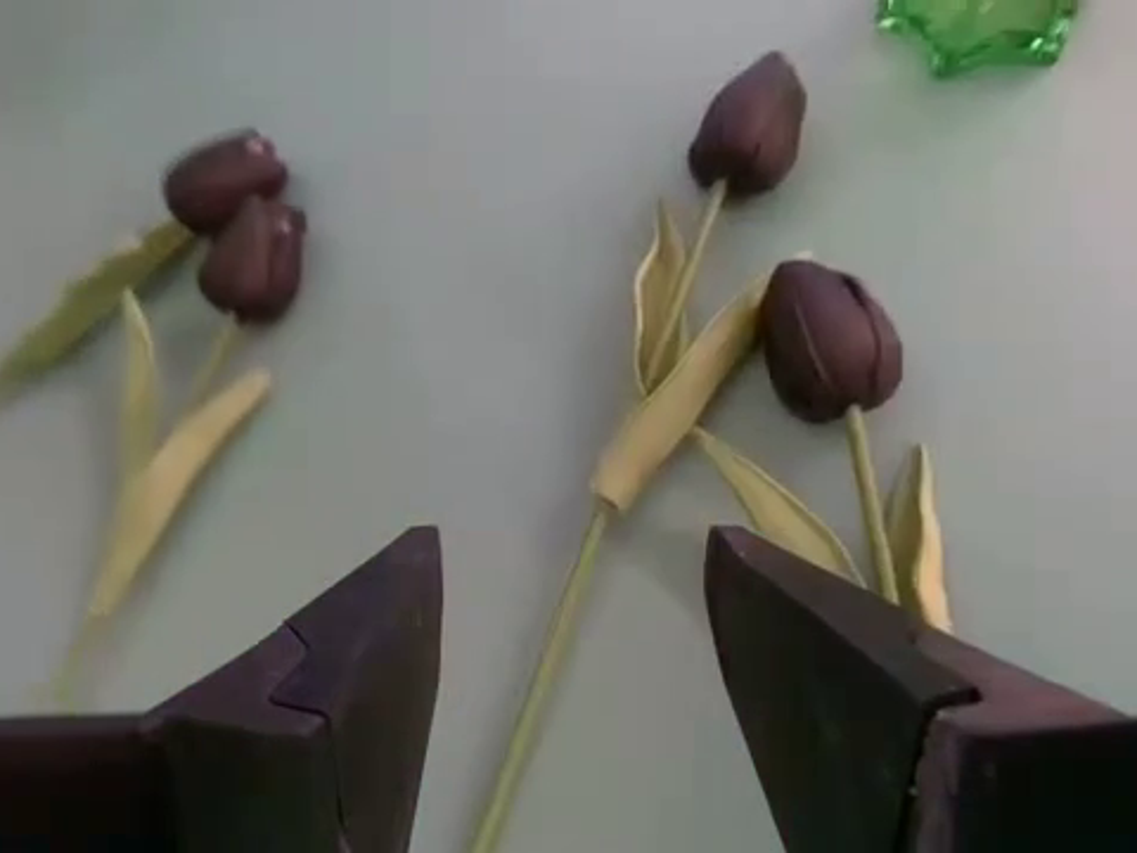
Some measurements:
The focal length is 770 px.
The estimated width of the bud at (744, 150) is 2.8 centimetres.
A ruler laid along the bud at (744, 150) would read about 4.3 centimetres.
